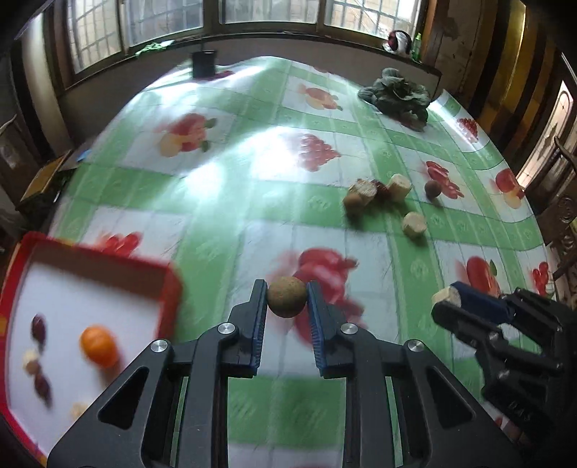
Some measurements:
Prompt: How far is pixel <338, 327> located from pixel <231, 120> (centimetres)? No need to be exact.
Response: 32

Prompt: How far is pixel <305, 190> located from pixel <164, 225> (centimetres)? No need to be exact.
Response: 16

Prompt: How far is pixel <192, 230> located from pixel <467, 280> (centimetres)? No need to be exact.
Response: 30

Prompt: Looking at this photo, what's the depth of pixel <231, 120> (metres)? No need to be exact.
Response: 0.30

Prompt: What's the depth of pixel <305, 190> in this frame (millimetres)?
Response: 240

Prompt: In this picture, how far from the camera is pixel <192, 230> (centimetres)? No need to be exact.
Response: 20

